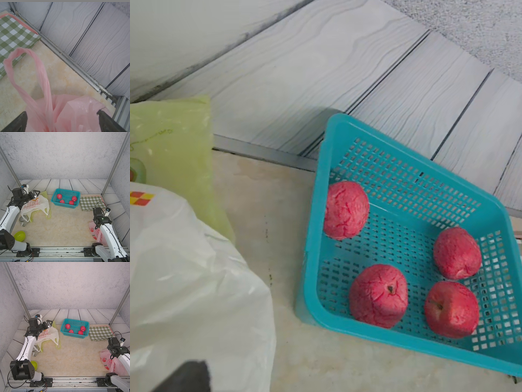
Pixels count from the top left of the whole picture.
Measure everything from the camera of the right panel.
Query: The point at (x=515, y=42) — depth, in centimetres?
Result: 47 centimetres.
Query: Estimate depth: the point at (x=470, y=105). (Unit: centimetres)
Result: 54 centimetres.
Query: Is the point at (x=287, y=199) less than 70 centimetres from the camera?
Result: Yes.
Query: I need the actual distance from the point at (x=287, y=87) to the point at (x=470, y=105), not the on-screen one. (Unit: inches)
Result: 11 inches.
